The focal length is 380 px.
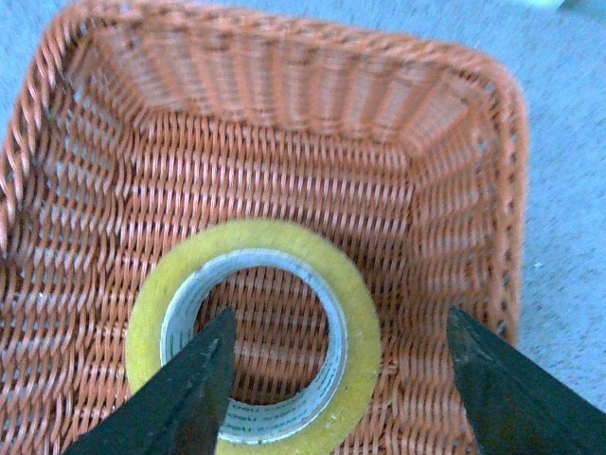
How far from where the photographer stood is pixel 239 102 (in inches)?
9.01

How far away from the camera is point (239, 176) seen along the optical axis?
23.0 cm

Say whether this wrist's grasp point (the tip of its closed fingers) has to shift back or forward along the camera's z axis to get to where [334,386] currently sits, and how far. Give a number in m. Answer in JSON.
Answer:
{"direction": "forward", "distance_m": 0.060}

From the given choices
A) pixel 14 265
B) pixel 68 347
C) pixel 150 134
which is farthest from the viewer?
pixel 150 134

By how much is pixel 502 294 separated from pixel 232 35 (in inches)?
7.16

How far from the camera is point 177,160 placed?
0.758ft

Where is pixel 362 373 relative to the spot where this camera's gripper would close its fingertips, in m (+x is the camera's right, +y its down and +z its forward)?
(0.017, 0.038, 0.060)

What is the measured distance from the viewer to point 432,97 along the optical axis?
207 mm

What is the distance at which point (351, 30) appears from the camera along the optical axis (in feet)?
0.625

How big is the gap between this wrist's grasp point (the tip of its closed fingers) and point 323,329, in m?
0.120

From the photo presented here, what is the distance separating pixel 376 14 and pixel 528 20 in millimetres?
119

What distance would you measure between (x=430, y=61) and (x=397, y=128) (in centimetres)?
4.9

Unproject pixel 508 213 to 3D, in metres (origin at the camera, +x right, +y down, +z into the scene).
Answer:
(0.097, -0.009, 0.177)

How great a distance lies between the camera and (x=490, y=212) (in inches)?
7.17

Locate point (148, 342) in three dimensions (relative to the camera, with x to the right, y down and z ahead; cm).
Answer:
(-6.5, 4.6, 15.8)

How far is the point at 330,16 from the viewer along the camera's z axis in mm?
274

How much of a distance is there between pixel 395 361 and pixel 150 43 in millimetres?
220

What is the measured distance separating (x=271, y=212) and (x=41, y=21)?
0.699 ft

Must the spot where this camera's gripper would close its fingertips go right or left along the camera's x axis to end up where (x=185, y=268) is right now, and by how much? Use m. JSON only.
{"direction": "left", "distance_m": 0.060}

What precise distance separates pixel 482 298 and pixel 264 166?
0.463ft

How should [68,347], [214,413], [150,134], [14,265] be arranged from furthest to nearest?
[150,134]
[68,347]
[14,265]
[214,413]

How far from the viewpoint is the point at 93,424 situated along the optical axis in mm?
196

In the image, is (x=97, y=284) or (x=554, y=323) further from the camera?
(x=554, y=323)

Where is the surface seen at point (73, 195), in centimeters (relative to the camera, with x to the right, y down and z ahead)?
(-12.0, -1.9, 19.5)

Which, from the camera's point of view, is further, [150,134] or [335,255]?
[150,134]

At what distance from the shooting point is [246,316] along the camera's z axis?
21.4 cm
